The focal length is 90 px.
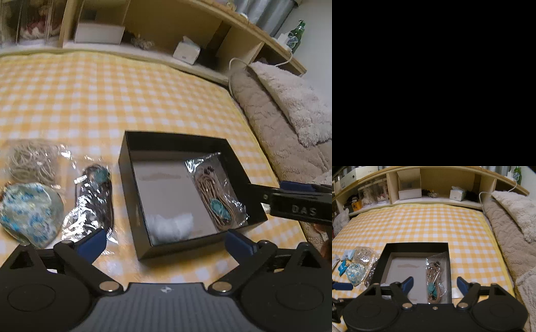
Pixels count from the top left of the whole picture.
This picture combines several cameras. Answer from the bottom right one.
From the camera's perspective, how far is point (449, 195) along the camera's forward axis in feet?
2.210

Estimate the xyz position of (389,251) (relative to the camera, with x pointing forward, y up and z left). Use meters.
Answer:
(0.296, 0.011, 0.158)

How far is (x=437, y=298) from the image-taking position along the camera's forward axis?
0.218 m

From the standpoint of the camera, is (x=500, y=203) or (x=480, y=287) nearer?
(x=480, y=287)

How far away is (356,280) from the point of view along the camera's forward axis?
234mm

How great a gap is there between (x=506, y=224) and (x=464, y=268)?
310 millimetres

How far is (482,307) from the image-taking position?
0.164 ft

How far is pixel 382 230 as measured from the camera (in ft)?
1.354

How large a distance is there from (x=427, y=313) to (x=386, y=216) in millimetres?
603

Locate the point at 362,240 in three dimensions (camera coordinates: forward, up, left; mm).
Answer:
(370, 70, 371)

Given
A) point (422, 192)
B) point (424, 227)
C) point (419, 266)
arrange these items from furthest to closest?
point (422, 192) > point (424, 227) > point (419, 266)

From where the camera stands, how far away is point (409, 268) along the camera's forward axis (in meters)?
0.296

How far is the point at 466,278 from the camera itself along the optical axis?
10.96 inches

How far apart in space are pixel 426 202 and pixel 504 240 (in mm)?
523

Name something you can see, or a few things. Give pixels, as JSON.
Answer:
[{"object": "bagged tan cord", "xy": [434, 281]}]

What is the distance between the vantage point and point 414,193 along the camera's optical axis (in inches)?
23.32

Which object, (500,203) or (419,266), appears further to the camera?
(500,203)

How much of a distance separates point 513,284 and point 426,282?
316mm
